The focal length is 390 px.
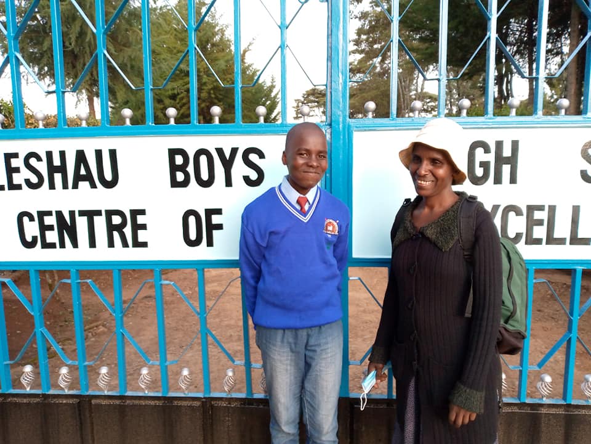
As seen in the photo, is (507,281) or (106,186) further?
(106,186)

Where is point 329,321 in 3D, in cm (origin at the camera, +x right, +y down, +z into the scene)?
(15, 44, 174)

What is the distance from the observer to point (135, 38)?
669cm

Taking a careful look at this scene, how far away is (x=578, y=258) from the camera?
6.61 feet

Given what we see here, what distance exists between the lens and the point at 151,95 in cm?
203

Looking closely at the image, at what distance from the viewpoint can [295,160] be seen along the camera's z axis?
162cm

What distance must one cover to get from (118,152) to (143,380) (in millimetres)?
1304

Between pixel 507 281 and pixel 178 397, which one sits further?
pixel 178 397

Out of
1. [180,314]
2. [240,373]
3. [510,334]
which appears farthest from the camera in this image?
[180,314]

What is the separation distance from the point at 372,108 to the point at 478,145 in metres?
0.56

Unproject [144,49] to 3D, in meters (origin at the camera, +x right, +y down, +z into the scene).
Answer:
(-0.78, -0.89, 2.02)

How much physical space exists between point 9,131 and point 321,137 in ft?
5.63

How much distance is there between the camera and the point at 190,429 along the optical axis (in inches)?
89.8

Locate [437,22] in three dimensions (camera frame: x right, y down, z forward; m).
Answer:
(2.95, -4.14, 8.09)

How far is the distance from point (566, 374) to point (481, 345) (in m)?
1.22

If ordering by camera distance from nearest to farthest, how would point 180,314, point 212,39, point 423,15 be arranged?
point 180,314
point 423,15
point 212,39

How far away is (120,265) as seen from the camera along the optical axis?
7.14ft

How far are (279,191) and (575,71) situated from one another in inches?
275

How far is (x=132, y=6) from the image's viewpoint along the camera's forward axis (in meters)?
6.82

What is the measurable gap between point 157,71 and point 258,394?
794 centimetres

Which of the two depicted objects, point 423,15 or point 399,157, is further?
point 423,15

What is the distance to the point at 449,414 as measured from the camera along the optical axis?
1.43 m

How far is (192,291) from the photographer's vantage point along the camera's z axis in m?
6.50
